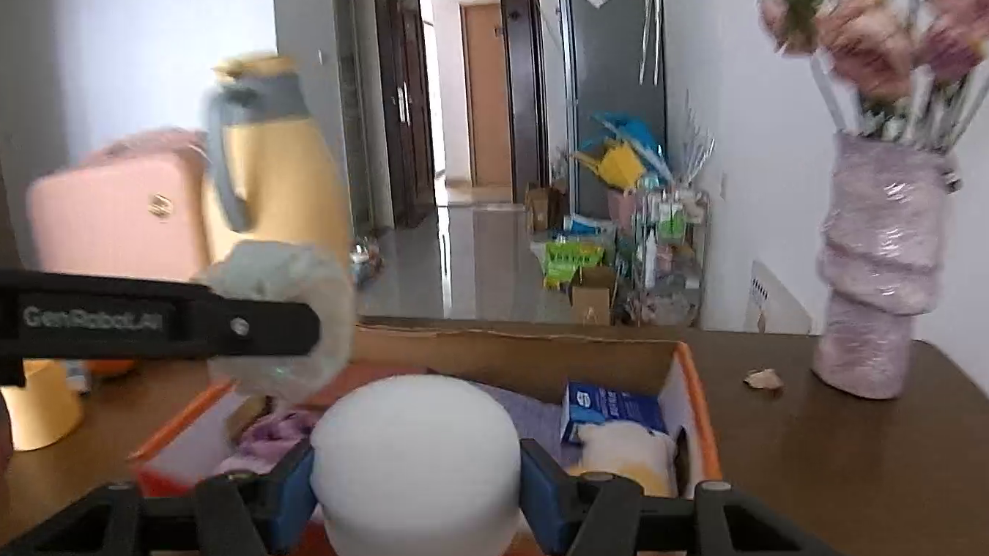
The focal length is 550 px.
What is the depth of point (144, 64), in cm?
272.7
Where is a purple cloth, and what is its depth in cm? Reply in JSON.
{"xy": [272, 428], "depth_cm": 37.4}
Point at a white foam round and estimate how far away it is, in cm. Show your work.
Position in the image: (418, 483)
Edges: (313, 489), (520, 477)
Size in pixels = √((520 - 313)² + (489 - 477)²) = 207 px
Physical size ≈ 5.1 cm
Depth = focal length × physical size / size in pixels = 550 × 5.1 / 207 = 13.6 cm
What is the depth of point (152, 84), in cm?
276.4
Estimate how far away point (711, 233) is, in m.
1.763
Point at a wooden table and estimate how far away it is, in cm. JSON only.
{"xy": [858, 453], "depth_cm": 32.7}
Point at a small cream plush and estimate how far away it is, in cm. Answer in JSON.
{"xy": [627, 453], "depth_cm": 29.8}
